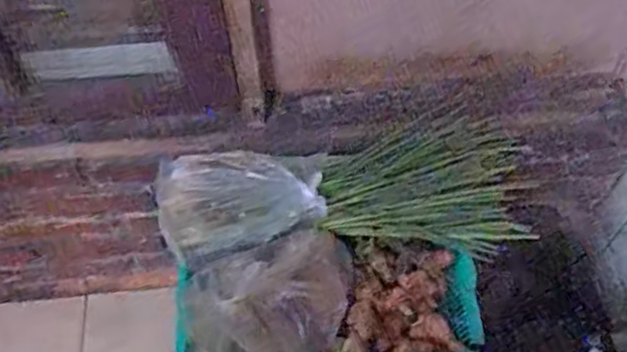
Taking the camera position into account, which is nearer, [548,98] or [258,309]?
[258,309]

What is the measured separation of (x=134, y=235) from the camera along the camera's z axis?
1.22 m

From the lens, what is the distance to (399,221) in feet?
3.03

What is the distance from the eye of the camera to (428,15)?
1.00 metres

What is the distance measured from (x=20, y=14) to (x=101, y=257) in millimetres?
550

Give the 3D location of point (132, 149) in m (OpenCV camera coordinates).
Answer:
(-0.272, -0.039, 1.029)

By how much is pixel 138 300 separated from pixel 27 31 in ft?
2.20

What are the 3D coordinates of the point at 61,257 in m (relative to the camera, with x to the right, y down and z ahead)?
(-0.468, 0.153, 1.273)

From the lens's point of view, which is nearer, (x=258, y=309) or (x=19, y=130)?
(x=258, y=309)

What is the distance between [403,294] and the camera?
0.92 metres

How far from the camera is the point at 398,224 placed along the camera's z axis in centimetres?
92.3

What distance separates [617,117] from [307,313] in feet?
2.07

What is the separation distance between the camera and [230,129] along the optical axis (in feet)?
3.44

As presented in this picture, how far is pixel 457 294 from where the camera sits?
0.91 meters

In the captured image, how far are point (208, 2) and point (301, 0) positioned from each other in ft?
0.42

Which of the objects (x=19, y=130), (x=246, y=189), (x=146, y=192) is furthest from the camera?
(x=146, y=192)

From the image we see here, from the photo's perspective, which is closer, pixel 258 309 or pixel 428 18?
pixel 258 309

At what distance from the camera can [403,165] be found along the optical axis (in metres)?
0.94

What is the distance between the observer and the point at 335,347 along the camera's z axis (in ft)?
2.85

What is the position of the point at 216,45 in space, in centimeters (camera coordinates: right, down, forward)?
(-13.9, -18.7, 96.9)

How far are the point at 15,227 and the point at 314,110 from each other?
0.55m

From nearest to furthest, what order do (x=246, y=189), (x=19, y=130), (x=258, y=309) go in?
(x=258, y=309), (x=246, y=189), (x=19, y=130)

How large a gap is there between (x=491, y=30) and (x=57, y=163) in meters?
0.69
